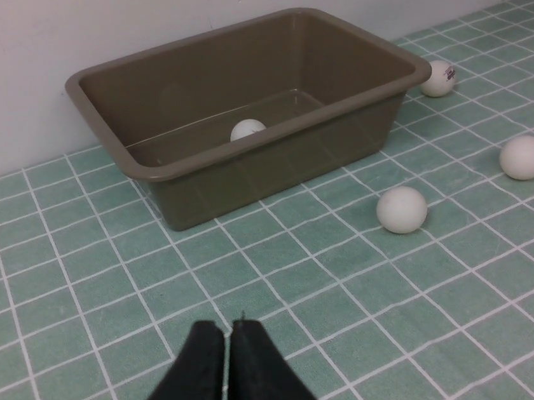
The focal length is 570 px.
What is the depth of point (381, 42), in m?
0.583
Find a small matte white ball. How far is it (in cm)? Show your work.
Pixel: (402, 210)
Endpoints: (376, 210), (426, 210)
Size in the image = 426 − 376 = 50 px
Real size ≈ 4.0 cm
Distance from the camera = focal length × real size / size in the image = 570 × 4.0 / 50 = 45.6 cm
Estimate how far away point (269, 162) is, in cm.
51.2
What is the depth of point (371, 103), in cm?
52.2
